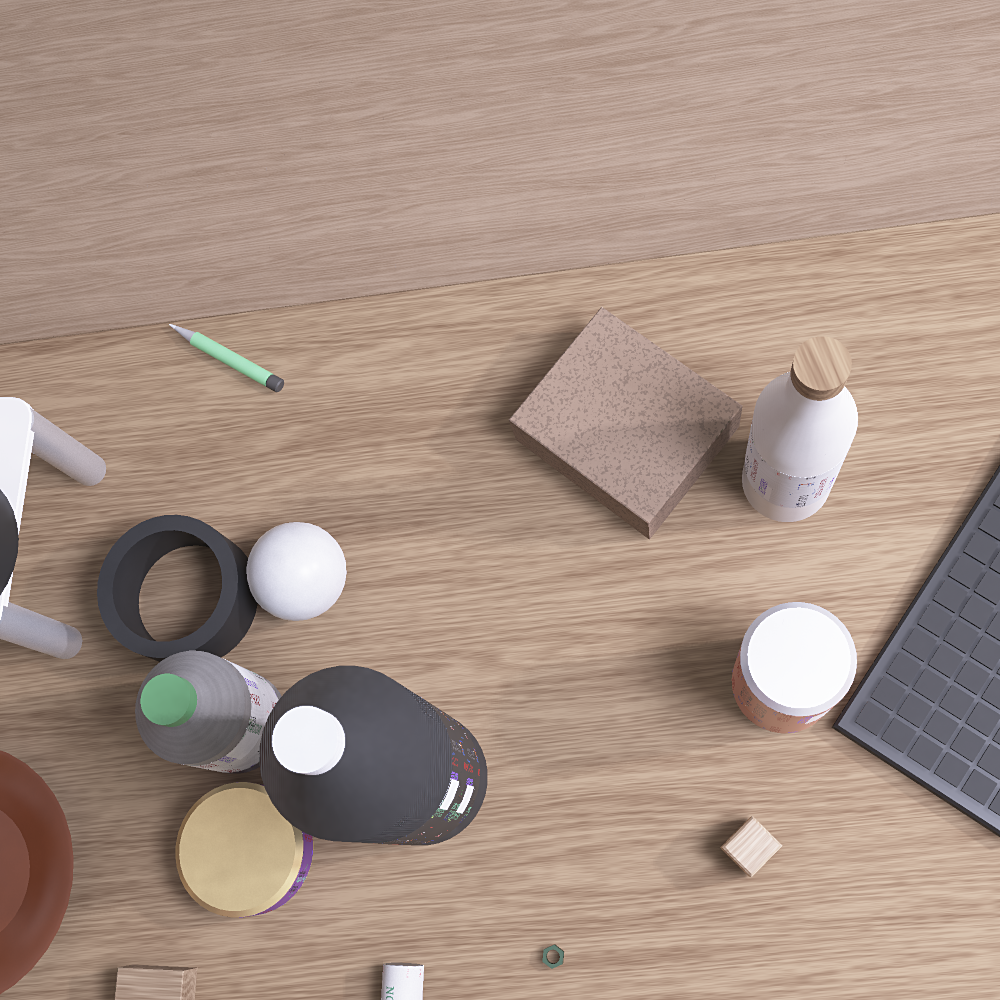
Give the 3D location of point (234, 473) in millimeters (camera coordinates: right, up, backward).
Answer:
(-190, 19, -995)

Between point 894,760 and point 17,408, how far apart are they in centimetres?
60.5

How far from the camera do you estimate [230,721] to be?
0.843 metres

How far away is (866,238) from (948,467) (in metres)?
0.175

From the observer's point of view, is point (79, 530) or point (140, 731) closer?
point (140, 731)

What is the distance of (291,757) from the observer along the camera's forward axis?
0.624 metres

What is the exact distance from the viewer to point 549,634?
939 millimetres

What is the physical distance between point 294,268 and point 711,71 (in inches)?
26.81

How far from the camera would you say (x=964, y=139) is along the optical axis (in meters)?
1.974

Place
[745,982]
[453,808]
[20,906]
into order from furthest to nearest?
[20,906]
[745,982]
[453,808]

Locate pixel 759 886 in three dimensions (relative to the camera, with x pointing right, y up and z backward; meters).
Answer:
(0.165, -0.246, -0.883)

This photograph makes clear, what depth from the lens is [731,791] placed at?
35.41 inches

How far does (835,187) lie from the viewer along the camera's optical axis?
6.492 ft

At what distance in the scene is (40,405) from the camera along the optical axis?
1.026 meters

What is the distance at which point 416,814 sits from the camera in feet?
2.365

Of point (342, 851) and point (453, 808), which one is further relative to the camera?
point (342, 851)

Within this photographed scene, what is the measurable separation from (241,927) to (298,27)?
63.16 inches

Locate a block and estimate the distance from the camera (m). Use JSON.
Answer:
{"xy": [751, 846], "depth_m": 0.855}
